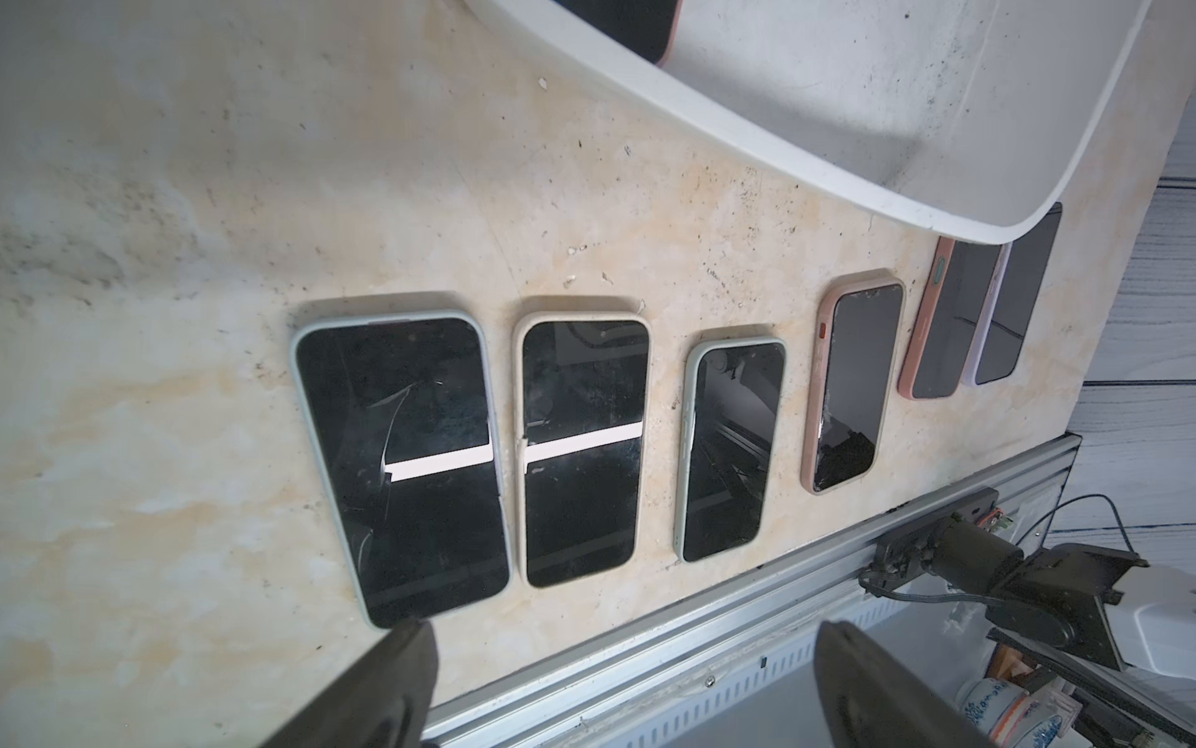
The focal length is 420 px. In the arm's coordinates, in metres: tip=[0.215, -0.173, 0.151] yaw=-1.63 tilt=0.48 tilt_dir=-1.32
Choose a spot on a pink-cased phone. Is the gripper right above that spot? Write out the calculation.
Pink-cased phone: pixel (919, 325)
Where the gripper would land: (494, 422)
Offset right in the image ~ 0.333 m
Offset up in the image ~ 0.018 m
Image right, in the arm's axes = (cos(yaw), sin(yaw)) = (cos(-1.63), sin(-1.63)) = (-0.059, -0.998)
Image up, in the arm's axes = (-sin(yaw), cos(yaw)) = (0.998, -0.059)
Move = offset right * image right + offset up * image up = 0.333 * (-0.059, -0.998) + 0.018 * (0.998, -0.059) = (-0.002, -0.333) m
Target = tip + move = (0.215, -0.173) + (-0.002, -0.333) = (0.213, -0.506) m
Length of the move = sqrt((-0.002)**2 + (-0.333)**2) = 0.333 m
Lined up (within 0.02 m)? 0.333 >= 0.02, so no
